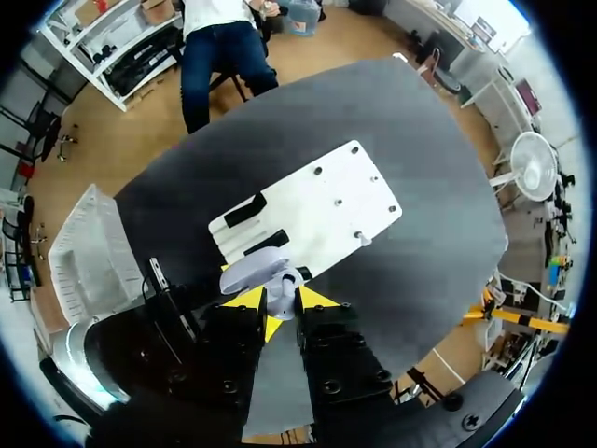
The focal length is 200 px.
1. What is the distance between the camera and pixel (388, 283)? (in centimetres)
About 30.2 cm
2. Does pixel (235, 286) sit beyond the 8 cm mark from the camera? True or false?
True
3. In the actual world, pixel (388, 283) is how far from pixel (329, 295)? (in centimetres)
About 11.0 cm
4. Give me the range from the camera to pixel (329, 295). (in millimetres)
About 299 mm
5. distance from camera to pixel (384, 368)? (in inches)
About 11.1 in
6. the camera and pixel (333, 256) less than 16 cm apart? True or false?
False
